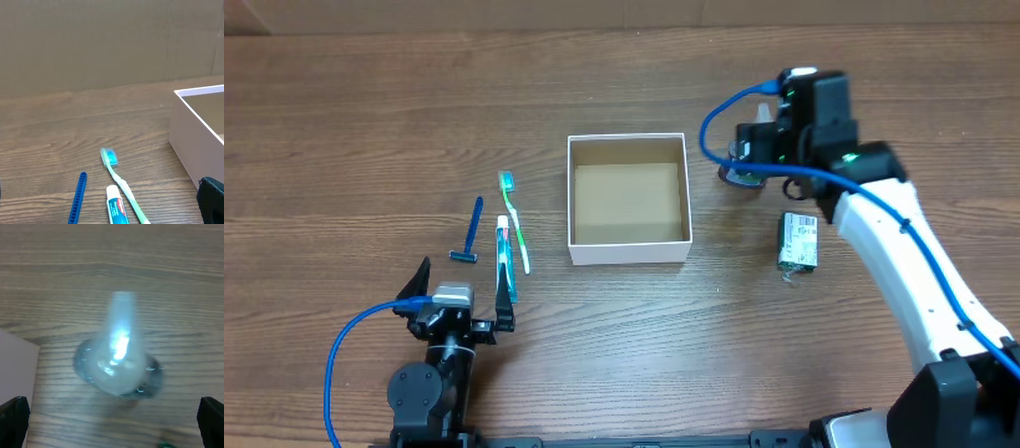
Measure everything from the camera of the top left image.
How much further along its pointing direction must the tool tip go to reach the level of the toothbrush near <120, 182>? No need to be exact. Roughly 15 cm
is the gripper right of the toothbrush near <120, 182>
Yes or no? No
